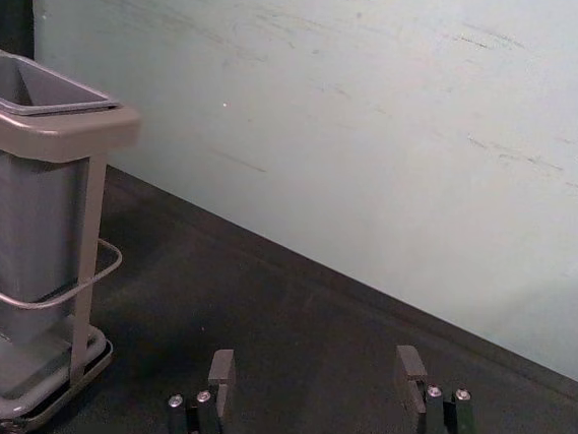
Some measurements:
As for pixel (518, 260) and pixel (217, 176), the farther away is pixel (217, 176).
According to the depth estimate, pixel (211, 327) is three hundred six millimetres from the camera.
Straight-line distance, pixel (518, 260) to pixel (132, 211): six hundred ten millimetres.
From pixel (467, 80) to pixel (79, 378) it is six hundred ten millimetres.
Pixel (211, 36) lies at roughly six hundred eighty-two millimetres from the camera.
